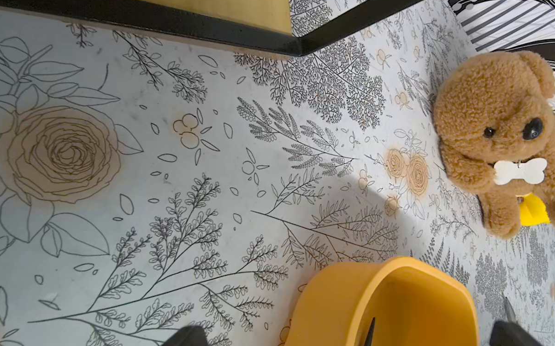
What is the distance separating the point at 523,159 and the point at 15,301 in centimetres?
38.2

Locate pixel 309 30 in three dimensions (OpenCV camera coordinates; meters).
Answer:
(0.026, -0.102, 0.234)

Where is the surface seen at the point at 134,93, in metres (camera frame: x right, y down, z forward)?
(-0.068, -0.037, 0.170)

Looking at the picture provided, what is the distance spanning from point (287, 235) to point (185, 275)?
0.07 m

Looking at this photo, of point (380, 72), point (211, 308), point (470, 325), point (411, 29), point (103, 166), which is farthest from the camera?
point (411, 29)

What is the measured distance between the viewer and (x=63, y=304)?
0.504 feet

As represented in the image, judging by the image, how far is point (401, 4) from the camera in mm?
143

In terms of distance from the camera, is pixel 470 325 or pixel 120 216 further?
pixel 470 325

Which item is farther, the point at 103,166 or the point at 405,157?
the point at 405,157

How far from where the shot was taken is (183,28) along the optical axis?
17.0cm

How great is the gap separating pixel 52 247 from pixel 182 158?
0.06 m

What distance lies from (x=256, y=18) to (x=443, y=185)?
0.27m

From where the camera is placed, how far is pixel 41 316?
0.15 metres

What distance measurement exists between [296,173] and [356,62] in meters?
0.11

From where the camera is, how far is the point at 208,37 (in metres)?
0.18

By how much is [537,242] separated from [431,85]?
1.504 ft

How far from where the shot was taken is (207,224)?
0.613 ft

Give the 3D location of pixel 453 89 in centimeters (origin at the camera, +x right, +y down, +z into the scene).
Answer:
(18.5, -8.3, 29.6)

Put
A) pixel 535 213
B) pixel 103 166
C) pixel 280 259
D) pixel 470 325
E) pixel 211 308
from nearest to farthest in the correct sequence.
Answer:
pixel 103 166 → pixel 211 308 → pixel 280 259 → pixel 470 325 → pixel 535 213

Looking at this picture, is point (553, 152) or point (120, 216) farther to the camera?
point (553, 152)

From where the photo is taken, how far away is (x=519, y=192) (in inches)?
13.14

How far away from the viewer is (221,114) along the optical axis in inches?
7.62

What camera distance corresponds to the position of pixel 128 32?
16.9 centimetres
